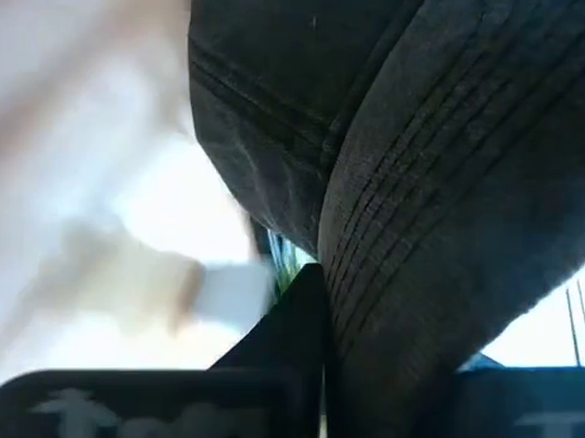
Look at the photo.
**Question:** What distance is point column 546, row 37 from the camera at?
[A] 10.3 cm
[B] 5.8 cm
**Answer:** B

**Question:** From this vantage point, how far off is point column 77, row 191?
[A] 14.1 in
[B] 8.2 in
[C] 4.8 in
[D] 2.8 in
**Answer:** B

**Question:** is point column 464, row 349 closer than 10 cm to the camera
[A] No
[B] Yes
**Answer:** B

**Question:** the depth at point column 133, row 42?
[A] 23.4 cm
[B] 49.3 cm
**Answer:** A

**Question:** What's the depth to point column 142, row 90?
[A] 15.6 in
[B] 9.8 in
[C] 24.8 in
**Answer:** B

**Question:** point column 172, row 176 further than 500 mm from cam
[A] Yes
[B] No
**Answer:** B

